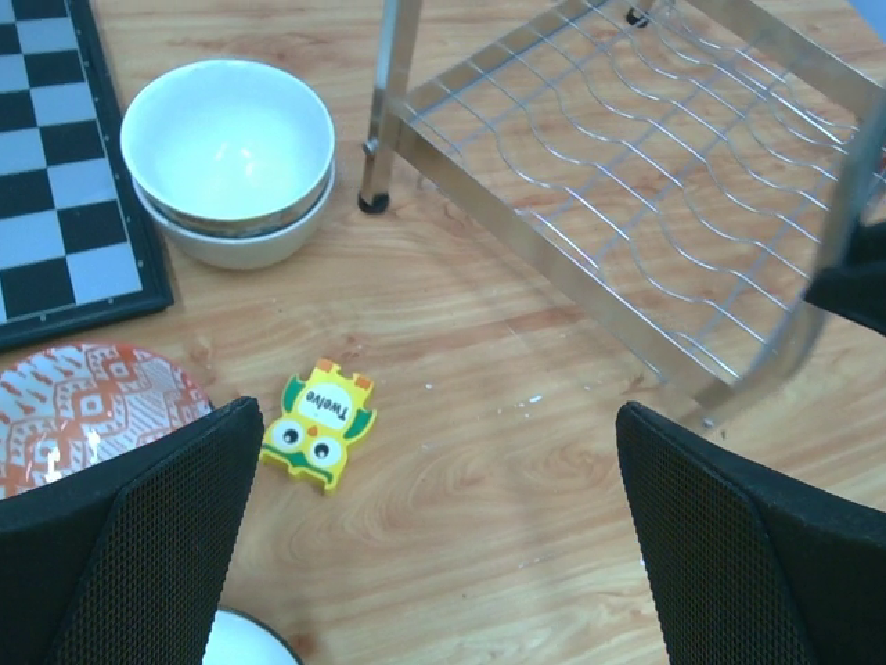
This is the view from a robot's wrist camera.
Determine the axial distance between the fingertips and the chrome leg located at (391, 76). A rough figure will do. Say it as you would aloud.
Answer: Twenty-six centimetres
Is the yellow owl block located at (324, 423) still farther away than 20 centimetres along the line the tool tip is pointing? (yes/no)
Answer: No
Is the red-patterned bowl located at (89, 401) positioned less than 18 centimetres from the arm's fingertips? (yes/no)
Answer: No
